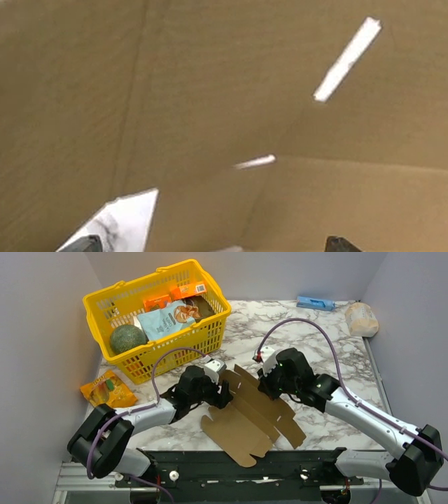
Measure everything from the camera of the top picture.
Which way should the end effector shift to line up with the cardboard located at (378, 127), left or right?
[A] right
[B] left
A

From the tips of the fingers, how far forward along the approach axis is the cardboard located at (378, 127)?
3.1 cm

